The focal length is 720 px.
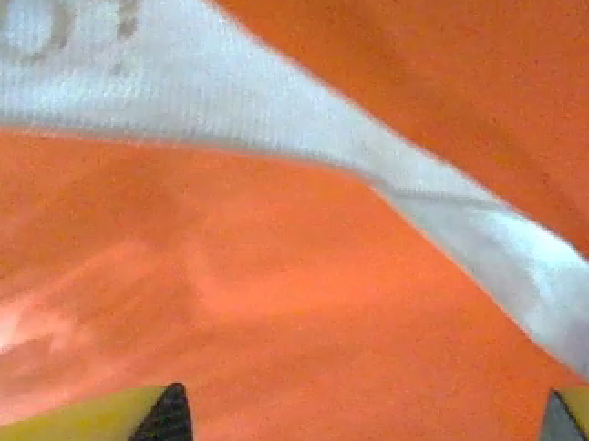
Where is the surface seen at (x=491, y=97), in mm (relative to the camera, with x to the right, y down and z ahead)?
(36, -23, 128)

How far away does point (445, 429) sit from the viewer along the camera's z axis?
0.206m

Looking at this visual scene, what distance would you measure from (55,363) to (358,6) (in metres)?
0.089

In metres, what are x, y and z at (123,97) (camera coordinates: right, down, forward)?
(-0.025, -0.018, 0.107)

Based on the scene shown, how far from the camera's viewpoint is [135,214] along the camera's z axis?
4.85 inches

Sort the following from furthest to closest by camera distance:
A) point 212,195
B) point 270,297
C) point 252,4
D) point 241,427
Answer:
point 241,427, point 270,297, point 212,195, point 252,4

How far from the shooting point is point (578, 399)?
83mm

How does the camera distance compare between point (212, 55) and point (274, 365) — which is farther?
point (274, 365)

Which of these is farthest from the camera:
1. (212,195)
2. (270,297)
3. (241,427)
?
(241,427)

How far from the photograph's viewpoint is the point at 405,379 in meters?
0.184

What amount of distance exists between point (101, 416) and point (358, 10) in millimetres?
68

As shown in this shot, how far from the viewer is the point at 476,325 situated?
0.580ft

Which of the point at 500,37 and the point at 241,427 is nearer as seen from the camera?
the point at 500,37

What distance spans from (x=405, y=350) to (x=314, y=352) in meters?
0.024

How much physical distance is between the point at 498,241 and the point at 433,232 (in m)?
0.019

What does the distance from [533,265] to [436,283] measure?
0.081ft

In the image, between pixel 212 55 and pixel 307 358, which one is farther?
pixel 307 358

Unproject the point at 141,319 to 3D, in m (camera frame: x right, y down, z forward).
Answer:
(-0.029, 0.019, 0.143)

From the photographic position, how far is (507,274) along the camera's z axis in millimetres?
165

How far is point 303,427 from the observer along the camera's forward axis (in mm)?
187

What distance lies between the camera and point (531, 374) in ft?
0.658

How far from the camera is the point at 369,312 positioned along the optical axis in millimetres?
161

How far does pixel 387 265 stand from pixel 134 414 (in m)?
0.078
